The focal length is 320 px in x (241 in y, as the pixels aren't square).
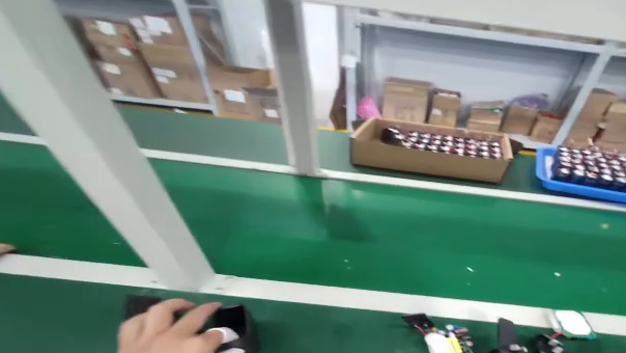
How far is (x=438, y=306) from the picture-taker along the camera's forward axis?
372mm

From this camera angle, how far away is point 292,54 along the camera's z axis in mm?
690

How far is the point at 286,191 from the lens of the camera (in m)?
0.759

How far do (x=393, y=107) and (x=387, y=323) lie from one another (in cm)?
316.4

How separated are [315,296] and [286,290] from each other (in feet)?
0.141

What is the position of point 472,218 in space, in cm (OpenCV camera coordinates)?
(30.8, 9.9, 59.6)

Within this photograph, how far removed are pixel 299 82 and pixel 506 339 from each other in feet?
2.172

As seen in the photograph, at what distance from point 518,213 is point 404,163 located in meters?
0.328

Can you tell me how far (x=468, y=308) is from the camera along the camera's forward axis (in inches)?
14.15

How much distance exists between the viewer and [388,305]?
15.23 inches

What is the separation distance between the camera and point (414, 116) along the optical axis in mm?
3238

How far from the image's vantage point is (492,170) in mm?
744

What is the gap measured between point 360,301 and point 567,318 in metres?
0.280

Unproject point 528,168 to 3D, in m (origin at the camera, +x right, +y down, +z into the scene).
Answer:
(0.579, -0.053, 0.811)

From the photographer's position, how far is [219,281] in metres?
0.480

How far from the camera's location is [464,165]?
30.29 inches

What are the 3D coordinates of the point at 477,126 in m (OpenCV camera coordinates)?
(1.473, -0.646, 2.924)
